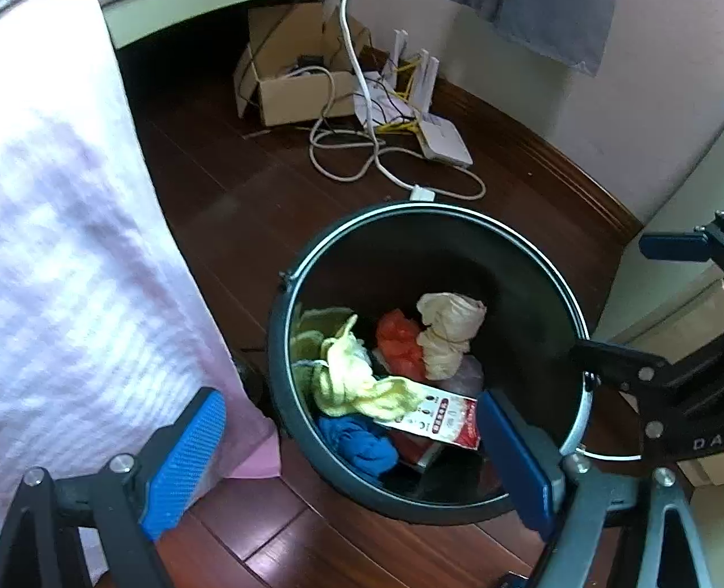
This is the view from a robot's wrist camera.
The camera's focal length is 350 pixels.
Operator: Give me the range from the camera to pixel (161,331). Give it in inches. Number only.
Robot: 4.4
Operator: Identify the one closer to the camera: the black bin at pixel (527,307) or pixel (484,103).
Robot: black bin at pixel (527,307)
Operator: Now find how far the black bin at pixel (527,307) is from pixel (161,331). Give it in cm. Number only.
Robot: 28.7
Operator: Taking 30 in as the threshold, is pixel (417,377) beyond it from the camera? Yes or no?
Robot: no
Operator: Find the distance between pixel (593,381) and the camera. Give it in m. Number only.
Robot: 0.210
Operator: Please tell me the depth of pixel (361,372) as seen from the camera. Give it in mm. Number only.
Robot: 336
